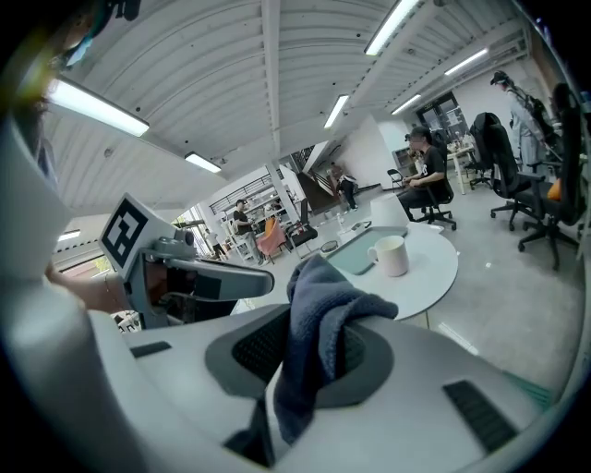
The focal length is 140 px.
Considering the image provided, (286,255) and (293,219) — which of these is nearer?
(286,255)

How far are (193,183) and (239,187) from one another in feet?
5.298

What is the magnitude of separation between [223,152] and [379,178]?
4.858 metres

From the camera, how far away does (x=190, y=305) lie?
119 mm

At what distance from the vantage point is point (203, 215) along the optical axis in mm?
4358

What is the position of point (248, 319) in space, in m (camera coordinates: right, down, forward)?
(-0.030, 0.050, 0.073)

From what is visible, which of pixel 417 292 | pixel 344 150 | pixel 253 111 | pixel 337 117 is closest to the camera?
pixel 417 292

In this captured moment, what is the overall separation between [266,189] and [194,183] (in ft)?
6.751

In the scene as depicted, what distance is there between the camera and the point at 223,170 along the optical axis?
3.331m

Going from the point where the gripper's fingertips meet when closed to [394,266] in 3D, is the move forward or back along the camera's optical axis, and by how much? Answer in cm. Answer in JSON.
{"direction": "forward", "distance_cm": 21.7}

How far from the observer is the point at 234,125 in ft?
6.700

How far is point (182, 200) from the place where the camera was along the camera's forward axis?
10.819 ft

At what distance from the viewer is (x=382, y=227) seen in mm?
636

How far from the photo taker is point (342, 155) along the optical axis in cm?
522.5

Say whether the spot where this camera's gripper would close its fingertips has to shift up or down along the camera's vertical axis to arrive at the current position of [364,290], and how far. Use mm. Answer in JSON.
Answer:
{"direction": "down", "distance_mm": 100}

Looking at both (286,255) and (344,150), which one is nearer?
(286,255)

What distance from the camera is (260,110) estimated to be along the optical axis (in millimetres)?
1985

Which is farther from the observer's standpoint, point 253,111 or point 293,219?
point 293,219

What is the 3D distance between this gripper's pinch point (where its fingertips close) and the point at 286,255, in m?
3.018

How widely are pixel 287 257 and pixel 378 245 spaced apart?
2.637m

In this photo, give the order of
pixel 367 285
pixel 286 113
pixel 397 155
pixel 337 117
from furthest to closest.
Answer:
1. pixel 397 155
2. pixel 337 117
3. pixel 286 113
4. pixel 367 285

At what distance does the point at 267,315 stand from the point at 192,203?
16.919 ft

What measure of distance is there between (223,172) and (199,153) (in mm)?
1230

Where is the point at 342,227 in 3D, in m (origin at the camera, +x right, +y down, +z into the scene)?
(0.463, -0.080, 1.506)

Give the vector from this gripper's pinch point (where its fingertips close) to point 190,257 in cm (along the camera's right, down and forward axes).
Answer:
(-12.1, -2.7, 3.1)

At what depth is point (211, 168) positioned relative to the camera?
2488 mm

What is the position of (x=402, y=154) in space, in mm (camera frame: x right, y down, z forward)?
(3227, -2543, 3489)
